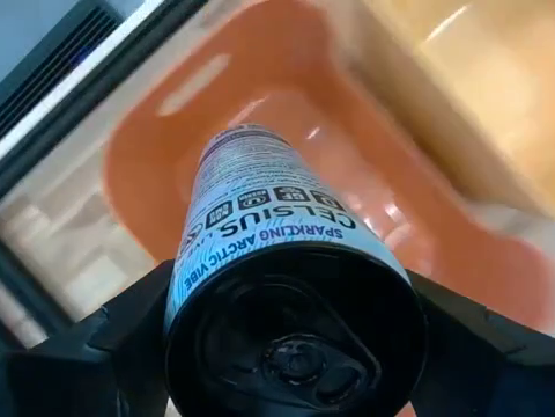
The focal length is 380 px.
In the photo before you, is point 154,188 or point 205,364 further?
point 154,188

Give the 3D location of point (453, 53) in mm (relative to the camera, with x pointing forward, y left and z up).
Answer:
(341, -155, 136)

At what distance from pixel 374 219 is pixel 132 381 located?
0.303 meters

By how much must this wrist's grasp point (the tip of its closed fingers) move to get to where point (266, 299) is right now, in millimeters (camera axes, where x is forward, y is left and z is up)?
(-35, 4, 2)

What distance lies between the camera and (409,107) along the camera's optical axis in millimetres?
312

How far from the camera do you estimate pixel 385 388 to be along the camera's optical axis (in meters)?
0.080

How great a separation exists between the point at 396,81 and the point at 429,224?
0.417ft

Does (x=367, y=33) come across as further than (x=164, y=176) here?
No

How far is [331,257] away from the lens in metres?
0.074

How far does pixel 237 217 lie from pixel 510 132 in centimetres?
34.4

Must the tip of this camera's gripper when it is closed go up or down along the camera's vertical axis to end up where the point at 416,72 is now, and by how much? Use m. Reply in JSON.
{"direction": "up", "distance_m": 0.109}

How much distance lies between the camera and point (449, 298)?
8.3 cm

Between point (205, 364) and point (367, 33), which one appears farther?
point (367, 33)

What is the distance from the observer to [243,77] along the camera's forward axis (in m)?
0.292

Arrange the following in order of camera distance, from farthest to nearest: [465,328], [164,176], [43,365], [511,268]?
1. [164,176]
2. [511,268]
3. [465,328]
4. [43,365]

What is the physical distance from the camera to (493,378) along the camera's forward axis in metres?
0.065

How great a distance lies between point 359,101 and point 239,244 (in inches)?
9.27

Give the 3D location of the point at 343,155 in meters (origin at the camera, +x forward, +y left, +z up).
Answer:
(0.343, -0.059, 0.047)

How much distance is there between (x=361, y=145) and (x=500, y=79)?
0.136m

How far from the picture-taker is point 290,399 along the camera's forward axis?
0.256 feet

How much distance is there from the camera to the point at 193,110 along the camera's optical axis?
28.5 cm

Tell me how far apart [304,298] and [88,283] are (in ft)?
1.087

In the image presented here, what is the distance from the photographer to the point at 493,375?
65mm

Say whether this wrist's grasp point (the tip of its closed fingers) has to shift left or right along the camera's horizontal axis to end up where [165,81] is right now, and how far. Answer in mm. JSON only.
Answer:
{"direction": "left", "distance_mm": 71}

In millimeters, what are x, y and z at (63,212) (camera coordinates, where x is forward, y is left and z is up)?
(341, 205, -4)

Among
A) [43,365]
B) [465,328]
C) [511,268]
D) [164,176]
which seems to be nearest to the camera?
[43,365]

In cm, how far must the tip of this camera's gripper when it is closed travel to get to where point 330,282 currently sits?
3.5
